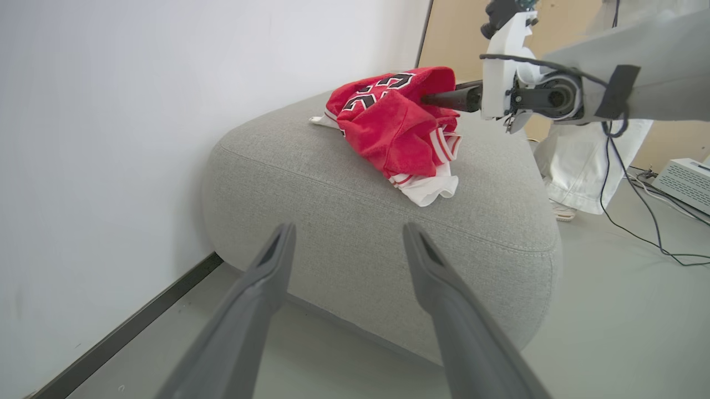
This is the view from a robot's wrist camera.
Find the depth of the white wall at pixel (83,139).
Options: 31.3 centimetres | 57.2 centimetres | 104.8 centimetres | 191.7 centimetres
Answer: 31.3 centimetres
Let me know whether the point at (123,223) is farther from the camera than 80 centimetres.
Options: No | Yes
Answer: No
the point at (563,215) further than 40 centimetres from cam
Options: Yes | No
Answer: Yes
